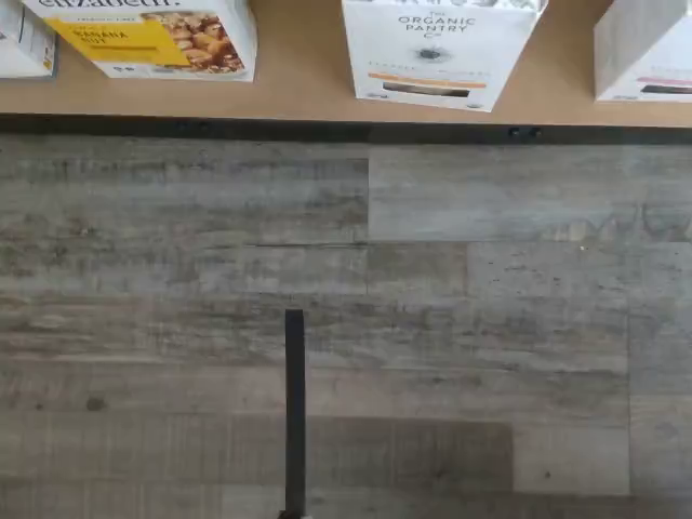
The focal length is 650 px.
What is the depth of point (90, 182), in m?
0.660
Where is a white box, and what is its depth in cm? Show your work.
Location: (436, 53)
Edges: (350, 55), (519, 55)
Apparent size = 519 - 350 = 169 px
True size: about 11.9 cm
Depth = focal length * true size / apparent size = 650 * 11.9 / 169 = 45.8 cm
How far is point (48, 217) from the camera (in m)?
0.660
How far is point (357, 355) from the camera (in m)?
0.632
